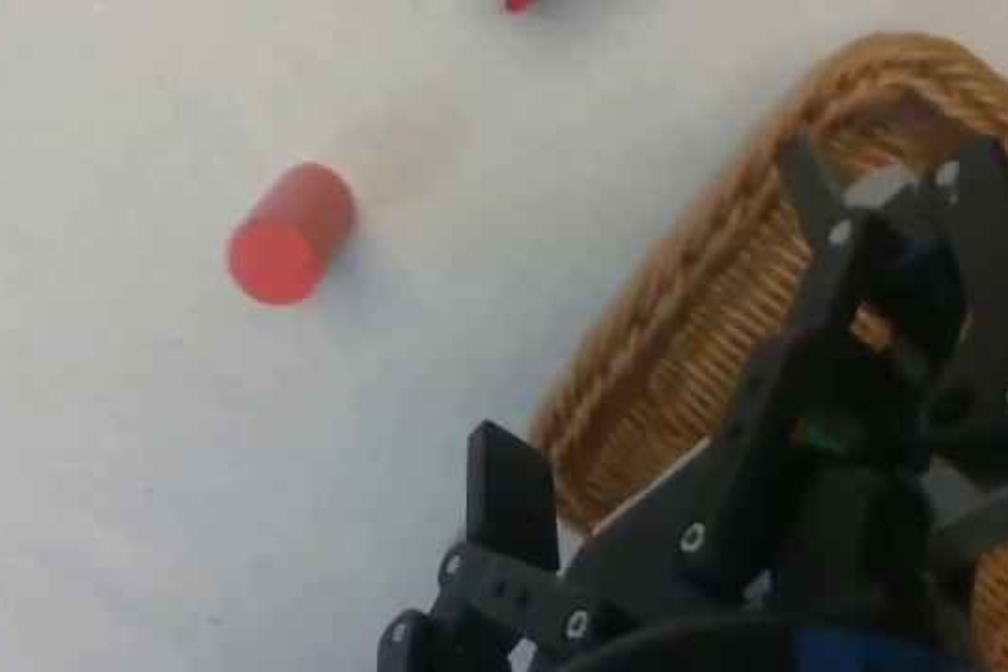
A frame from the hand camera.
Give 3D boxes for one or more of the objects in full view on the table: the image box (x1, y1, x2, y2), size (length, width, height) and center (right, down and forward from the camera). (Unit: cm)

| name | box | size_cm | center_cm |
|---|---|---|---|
| small red object | [228, 162, 357, 304] | [3.1, 2.8, 5.7] | [-6.8, -3.7, 38.5] |

